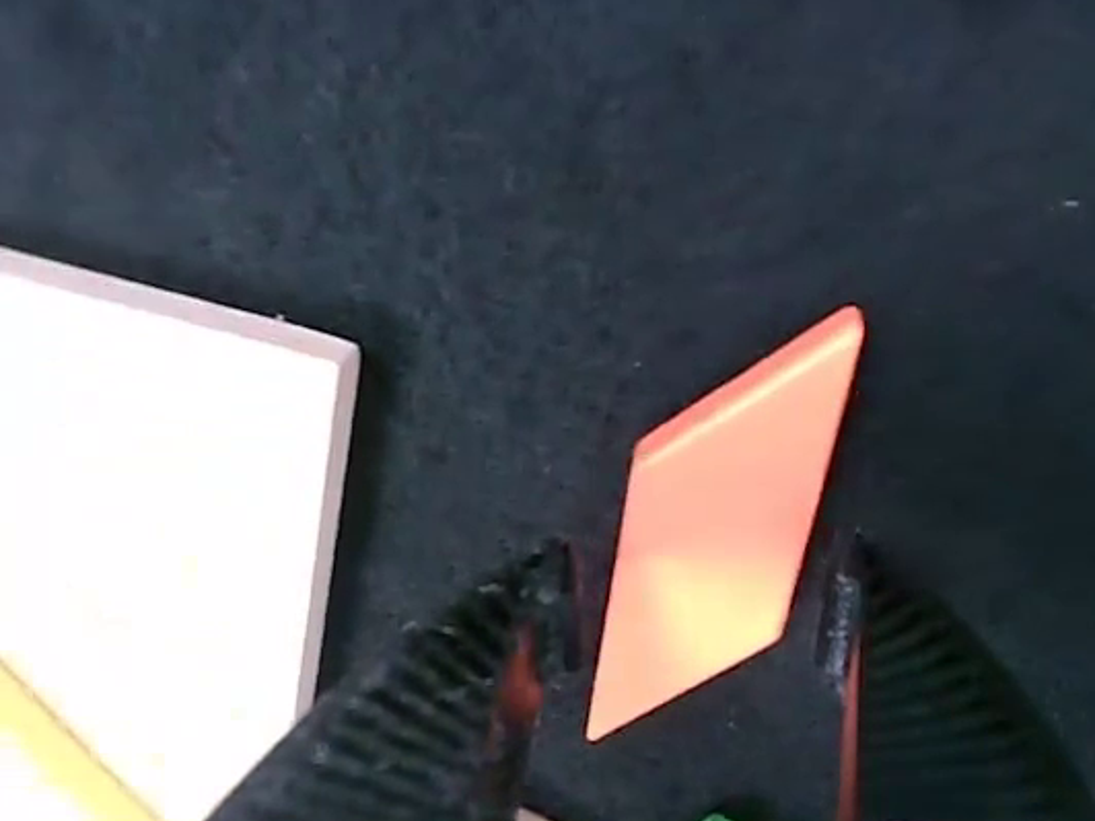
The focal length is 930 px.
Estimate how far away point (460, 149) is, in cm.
11.9
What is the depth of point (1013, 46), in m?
0.11
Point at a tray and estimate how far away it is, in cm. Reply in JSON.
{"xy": [167, 480], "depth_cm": 13.6}
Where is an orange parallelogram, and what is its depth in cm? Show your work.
Position in the image: (721, 529)
Endpoints: (624, 495), (808, 548)
Span in the image = sqrt((808 - 624)^2 + (548 - 495)^2) = 191 px
Real span: about 2.8 cm
Depth = focal length * real span / span in the image = 930 * 2.8 / 191 = 13.6 cm
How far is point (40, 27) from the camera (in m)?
0.12
